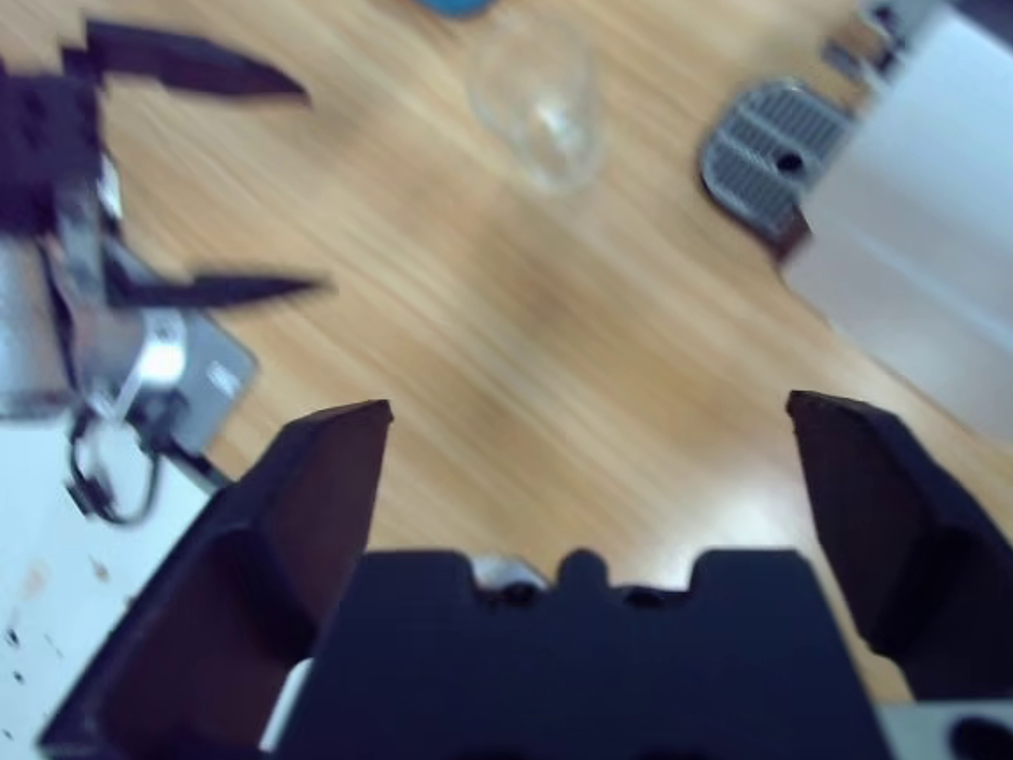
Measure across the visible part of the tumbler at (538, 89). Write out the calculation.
Actual span ~ 11.5 cm
Endpoints: (493, 30), (592, 159)
Apparent span = sqrt((592 - 493)**2 + (159 - 30)**2) = 163 px
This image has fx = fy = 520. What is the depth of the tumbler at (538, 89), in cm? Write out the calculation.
Distance from the camera = focal length * actual span / apparent span = 520 * 11.5 / 163 = 36.7 cm
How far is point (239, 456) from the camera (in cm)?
43.8
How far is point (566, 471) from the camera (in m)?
0.39
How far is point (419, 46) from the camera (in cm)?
39.2
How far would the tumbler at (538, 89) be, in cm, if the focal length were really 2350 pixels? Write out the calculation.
Distance from the camera = focal length * actual span / apparent span = 2350 * 11.5 / 163 = 165.8 cm
